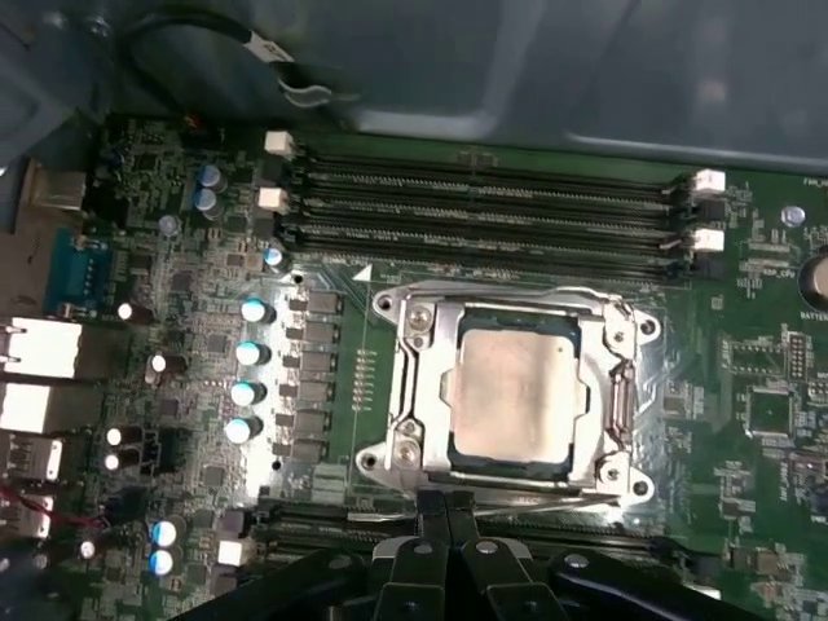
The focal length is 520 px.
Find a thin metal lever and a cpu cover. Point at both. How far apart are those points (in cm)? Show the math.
Thin metal lever: at (525, 506), depth ≈ 17.5 cm
Cpu cover: at (417, 377), depth ≈ 17.6 cm
Gap in the image plane ≈ 5.8 cm
Depth gap = 17.6 - 17.5 = 0.1 cm
Distance = √(gap in the image plane² + depth gap²) = √(5.8² + 0.1²) = 5.8 cm
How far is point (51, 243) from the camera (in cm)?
17.1
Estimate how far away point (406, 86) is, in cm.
16.6
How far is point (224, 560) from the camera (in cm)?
15.7
